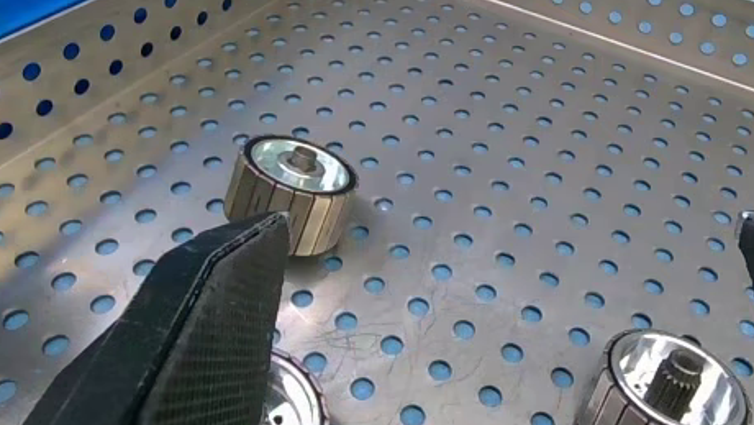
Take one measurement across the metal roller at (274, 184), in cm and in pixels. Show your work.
True size ≈ 3.6 cm
Endpoints: (236, 165), (346, 220)
Size in pixels = √((346 − 236)² + (220 − 165)²) = 123 px
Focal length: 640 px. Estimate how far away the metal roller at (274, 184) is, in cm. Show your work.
Distance from the camera = focal length × true size ÷ size in pixels = 640 × 3.6 ÷ 123 = 18.7 cm
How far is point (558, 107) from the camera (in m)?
0.276
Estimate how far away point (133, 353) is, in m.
0.061
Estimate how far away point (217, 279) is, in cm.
7.2
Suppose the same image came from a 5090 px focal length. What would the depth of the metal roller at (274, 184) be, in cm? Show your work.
Distance from the camera = focal length × true size ÷ size in pixels = 5090 × 3.6 ÷ 123 = 149.0 cm
